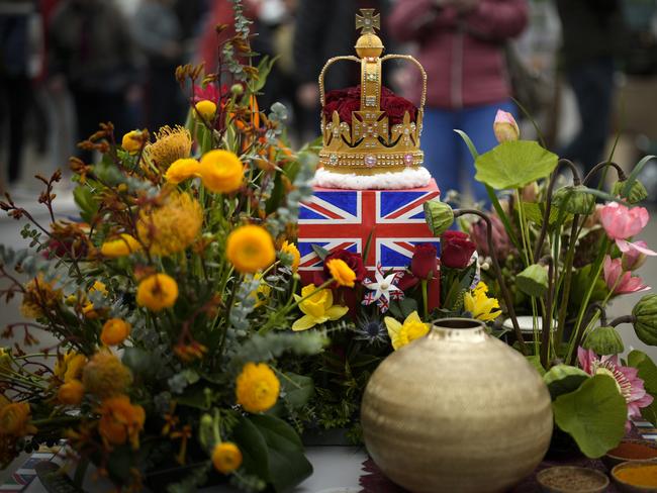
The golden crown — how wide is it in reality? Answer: 0.16 metres.
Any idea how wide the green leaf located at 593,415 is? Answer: 0.11 metres.
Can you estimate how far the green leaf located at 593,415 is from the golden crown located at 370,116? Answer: 0.60 metres.
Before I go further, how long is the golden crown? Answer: 0.26 metres.
